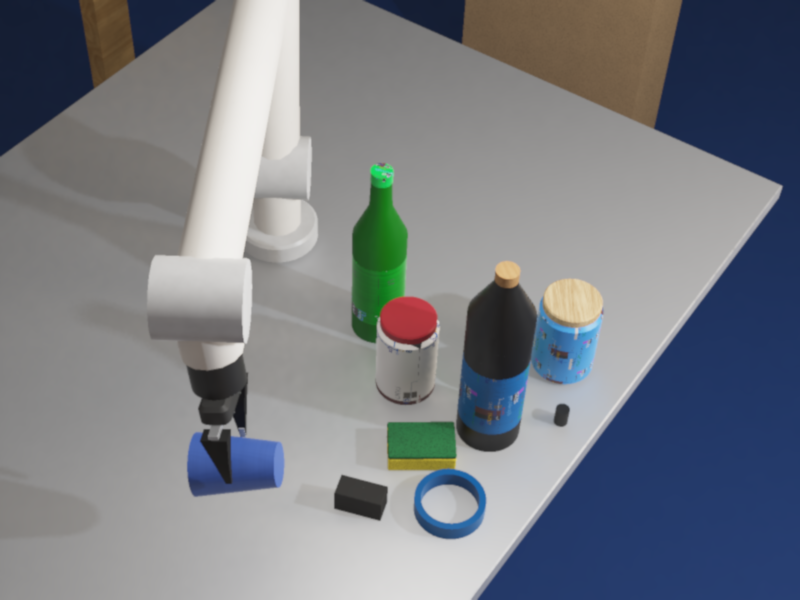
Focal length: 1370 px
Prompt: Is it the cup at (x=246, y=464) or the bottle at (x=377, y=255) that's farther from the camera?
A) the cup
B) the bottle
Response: B) the bottle

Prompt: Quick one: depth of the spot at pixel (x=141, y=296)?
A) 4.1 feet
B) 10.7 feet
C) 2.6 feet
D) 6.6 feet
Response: D) 6.6 feet

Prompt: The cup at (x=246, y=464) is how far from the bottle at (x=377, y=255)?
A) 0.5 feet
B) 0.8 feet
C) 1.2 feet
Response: C) 1.2 feet

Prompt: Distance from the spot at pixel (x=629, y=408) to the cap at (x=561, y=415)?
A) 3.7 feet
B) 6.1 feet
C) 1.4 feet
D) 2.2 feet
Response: A) 3.7 feet

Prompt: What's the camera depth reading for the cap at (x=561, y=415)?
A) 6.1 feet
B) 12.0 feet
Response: A) 6.1 feet

